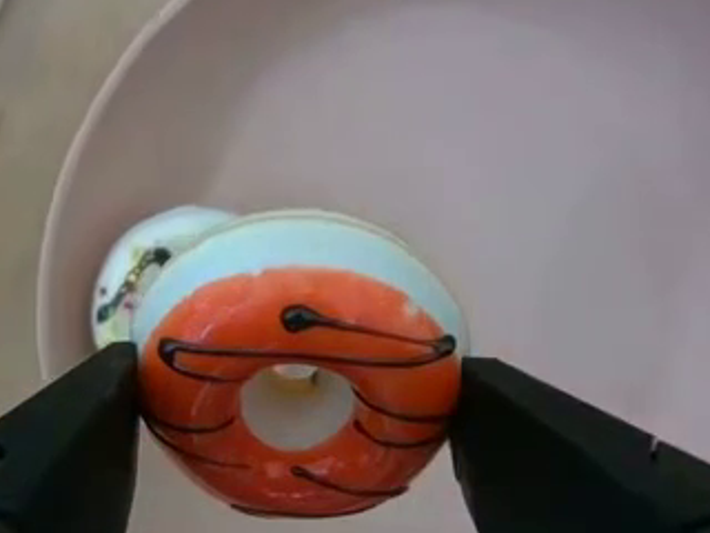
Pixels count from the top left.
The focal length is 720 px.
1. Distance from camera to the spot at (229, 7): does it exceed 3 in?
yes
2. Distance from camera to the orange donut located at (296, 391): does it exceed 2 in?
yes
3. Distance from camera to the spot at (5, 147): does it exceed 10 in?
no
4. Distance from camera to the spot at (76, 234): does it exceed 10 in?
no
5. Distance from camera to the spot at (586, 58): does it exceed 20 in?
no
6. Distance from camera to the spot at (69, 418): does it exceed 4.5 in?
no
